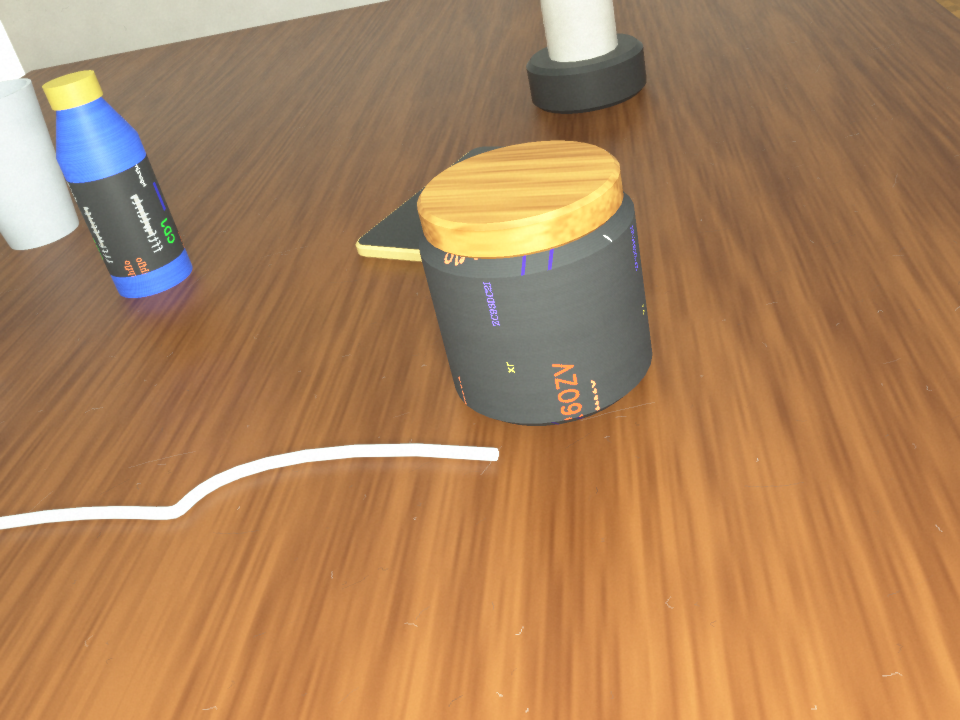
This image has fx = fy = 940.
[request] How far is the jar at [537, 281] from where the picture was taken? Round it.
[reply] 35 centimeters
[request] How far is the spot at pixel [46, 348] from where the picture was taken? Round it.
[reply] 56 centimeters
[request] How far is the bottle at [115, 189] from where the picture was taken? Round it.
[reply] 56 centimeters
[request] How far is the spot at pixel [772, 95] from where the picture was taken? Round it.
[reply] 66 centimeters
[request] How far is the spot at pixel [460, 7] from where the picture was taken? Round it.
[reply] 111 centimeters
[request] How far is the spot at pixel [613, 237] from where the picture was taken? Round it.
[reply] 36 centimeters
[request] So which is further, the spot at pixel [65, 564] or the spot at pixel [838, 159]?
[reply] the spot at pixel [838, 159]
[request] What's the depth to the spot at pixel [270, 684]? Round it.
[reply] 31 centimeters
